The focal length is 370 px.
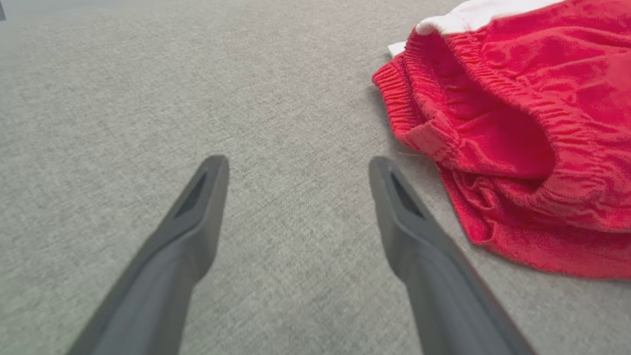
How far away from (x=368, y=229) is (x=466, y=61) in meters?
0.093

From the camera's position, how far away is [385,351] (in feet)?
0.398

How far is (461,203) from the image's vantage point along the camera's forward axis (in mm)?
163

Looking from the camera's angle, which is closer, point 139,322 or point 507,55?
point 139,322

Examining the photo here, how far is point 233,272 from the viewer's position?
128mm

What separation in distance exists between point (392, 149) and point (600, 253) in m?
0.095

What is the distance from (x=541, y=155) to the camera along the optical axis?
0.480 ft

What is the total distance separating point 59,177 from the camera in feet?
0.461

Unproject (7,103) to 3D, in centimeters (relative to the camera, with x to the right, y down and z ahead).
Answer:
(-14.4, -3.4, 16.5)

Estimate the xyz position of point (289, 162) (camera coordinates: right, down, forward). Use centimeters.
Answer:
(-1.2, -0.7, 16.5)

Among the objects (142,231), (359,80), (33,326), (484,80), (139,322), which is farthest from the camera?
(359,80)

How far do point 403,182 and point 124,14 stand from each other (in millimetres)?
241

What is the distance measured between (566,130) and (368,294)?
95 mm

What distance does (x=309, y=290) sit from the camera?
128 mm

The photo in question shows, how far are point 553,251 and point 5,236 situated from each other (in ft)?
0.665

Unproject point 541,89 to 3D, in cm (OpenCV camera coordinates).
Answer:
(9.8, -3.8, 15.7)

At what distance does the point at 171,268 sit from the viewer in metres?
0.072

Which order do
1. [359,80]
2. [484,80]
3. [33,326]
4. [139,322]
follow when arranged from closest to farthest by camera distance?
[139,322]
[33,326]
[484,80]
[359,80]

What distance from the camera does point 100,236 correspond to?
12.8 centimetres

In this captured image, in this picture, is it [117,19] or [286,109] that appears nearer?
[286,109]

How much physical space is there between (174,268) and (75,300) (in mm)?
64

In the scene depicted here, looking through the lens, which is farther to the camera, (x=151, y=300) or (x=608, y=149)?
(x=608, y=149)

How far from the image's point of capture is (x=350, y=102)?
20.3cm
